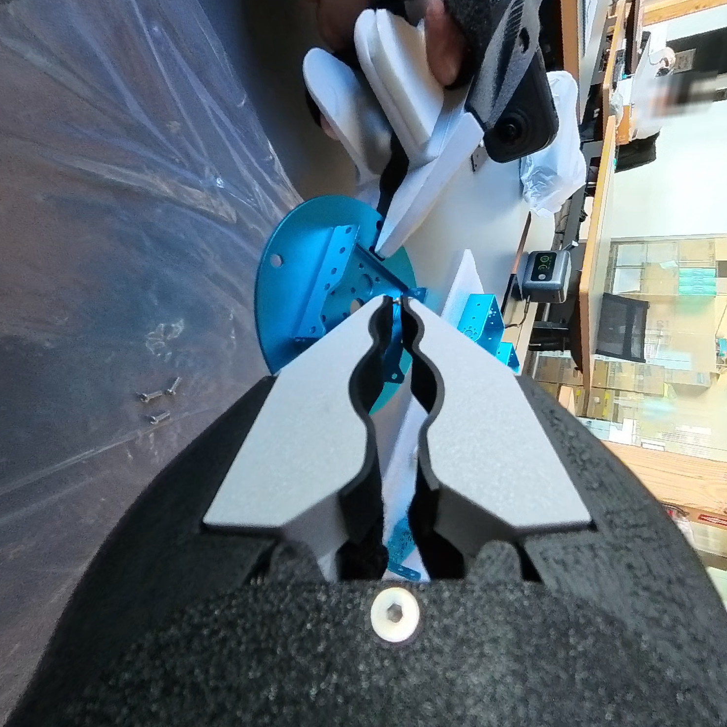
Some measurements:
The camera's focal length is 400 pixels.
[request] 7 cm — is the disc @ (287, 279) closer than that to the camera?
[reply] no
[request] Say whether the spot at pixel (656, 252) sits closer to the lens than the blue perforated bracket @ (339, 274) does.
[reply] no
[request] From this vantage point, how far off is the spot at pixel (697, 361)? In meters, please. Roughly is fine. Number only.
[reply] 3.70
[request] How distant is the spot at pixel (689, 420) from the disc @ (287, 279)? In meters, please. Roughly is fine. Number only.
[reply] 4.69
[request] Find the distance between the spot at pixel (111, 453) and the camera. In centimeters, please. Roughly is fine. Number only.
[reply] 15
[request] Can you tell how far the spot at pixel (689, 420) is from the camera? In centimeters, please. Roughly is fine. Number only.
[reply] 353
